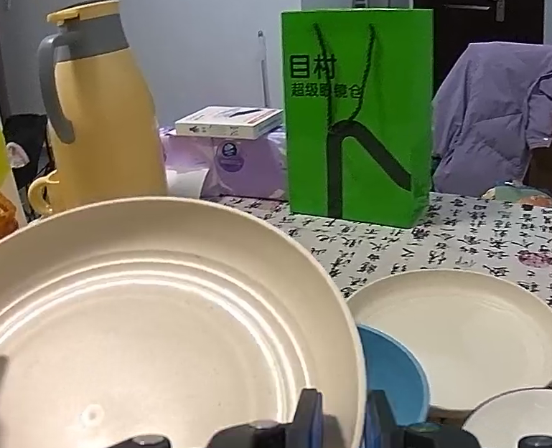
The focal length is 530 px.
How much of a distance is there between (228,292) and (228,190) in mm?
635

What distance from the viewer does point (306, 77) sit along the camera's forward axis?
67.0cm

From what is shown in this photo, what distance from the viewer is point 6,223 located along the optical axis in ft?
2.318

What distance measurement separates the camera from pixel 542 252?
59.2 centimetres

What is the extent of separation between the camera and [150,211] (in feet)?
0.707

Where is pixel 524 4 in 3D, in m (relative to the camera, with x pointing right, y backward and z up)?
(2.175, -4.192, 2.062)

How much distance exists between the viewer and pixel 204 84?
330.8 centimetres

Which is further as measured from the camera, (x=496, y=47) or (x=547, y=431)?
(x=496, y=47)

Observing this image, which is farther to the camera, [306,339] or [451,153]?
[451,153]

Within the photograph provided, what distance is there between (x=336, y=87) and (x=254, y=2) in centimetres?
256.4

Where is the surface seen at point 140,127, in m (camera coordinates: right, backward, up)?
(-0.168, -0.640, 0.120)

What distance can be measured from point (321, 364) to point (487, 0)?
5060 millimetres

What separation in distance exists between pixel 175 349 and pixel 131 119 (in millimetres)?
491

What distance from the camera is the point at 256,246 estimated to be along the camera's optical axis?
0.638ft

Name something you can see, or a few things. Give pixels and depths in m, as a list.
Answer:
- big plate (110,362): 0.191 m

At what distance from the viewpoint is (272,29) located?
2.967m

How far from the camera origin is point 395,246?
0.629m

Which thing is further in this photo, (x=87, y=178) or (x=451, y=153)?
(x=451, y=153)
